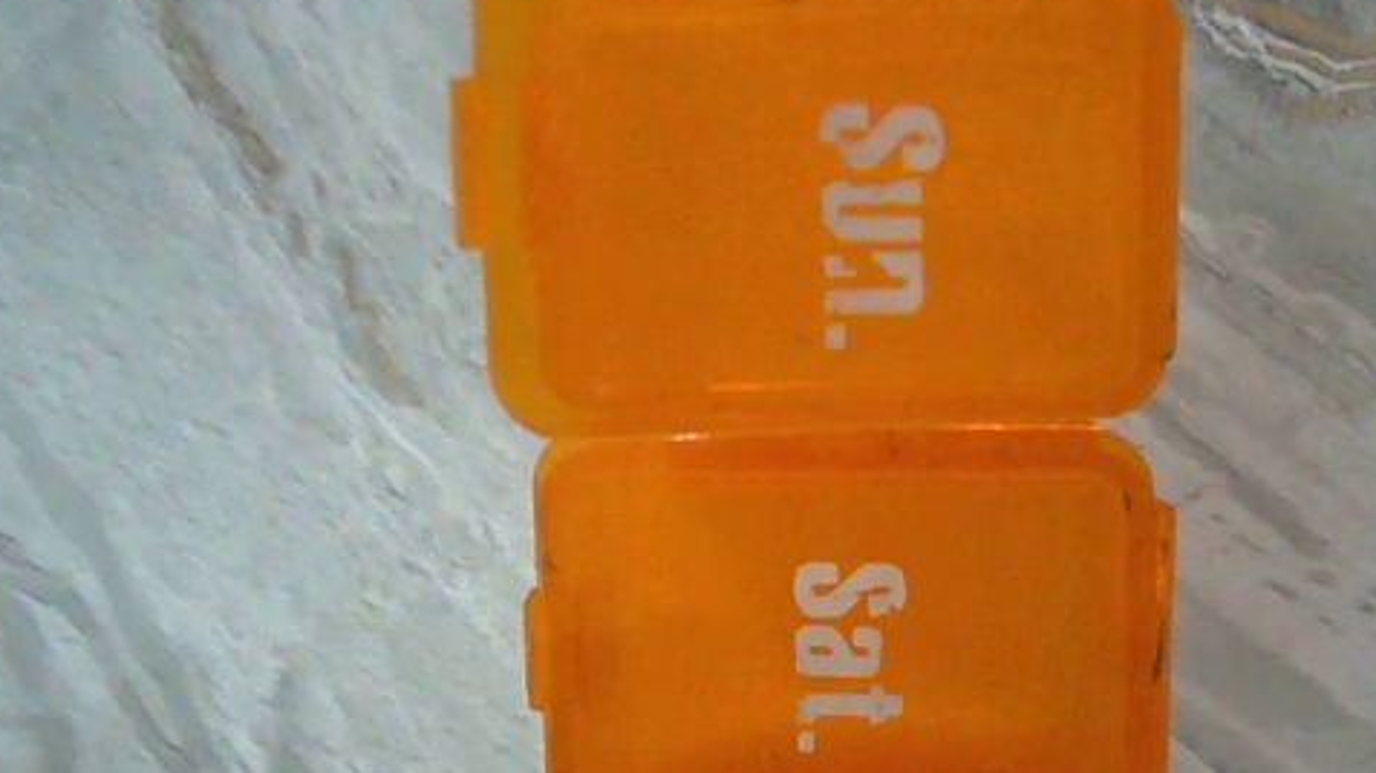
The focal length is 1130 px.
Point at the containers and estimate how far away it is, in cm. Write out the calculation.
Location: (852, 667)
Opposite edges: (532, 650), (1163, 650)
Apparent span = 1163 − 532 = 631 px
Actual span ≈ 4.0 cm
Depth = focal length × actual span / apparent span = 1130 × 4.0 / 631 = 7.2 cm
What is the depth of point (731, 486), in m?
0.070
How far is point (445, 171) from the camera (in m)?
0.177
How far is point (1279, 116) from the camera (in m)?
0.116
